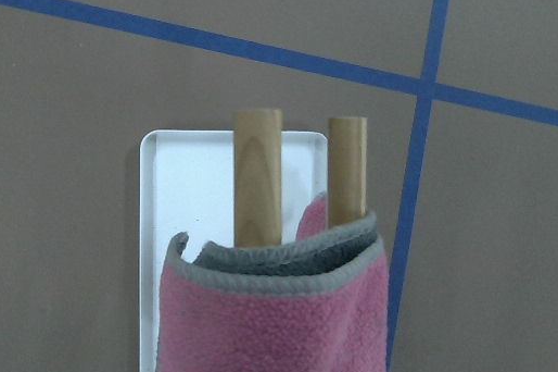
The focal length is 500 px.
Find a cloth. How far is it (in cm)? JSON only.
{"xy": [273, 330], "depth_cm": 12.1}
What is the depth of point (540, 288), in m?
0.322
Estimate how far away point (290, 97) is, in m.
0.292
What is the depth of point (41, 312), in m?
0.269
